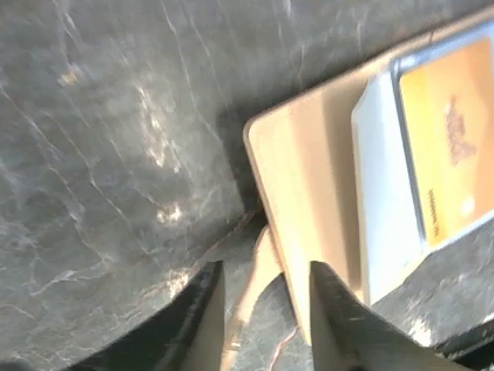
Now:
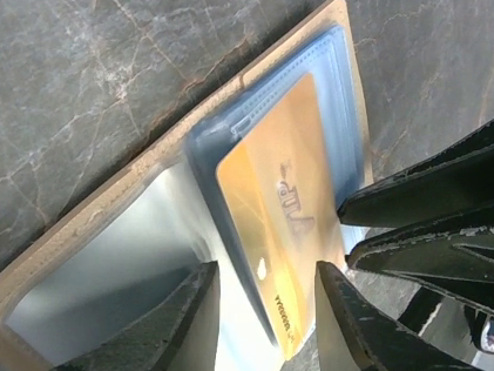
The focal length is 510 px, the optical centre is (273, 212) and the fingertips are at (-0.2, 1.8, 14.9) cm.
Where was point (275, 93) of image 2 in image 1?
[454, 51]
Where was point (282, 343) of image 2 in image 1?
[428, 232]
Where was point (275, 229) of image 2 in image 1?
[437, 142]
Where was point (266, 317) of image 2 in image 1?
[419, 204]
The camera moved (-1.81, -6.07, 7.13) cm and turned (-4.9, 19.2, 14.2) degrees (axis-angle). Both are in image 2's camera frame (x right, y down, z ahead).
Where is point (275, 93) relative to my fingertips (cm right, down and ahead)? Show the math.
Match in image 1: (454, 51)
Lens distortion: small
Corrected for the turn = (454, 51) rotated by (4.9, -19.2, -14.2) degrees = (232, -8)
Parallax in y = -8 - 93 = -101 px
Pixels from centre = -8 - 212 = -220 px
Depth = (focal length * move down - pixels from centre * move ahead) / parallax = (510 * (-6.07) - (-220) * 7.13) / (-101) = (-3095.7 - (-1568.6)) / (-101) = -1527.1 / (-101) = 15.1 cm
Right of the camera = (x - centre x) * depth / focal length = (275 - 273) * 15.1 / 510 = 0.1 cm
Down from the camera = (y - centre y) * depth / focal length = (93 - 212) * 15.1 / 510 = -3.5 cm
From the fingertips = (right, down, depth) - fingertips = (0.1, -3.5, 15.1) - (-0.2, 1.8, 14.9) = (0.3, -5.3, 0.2) cm
Is that point where the fingertips would close? no
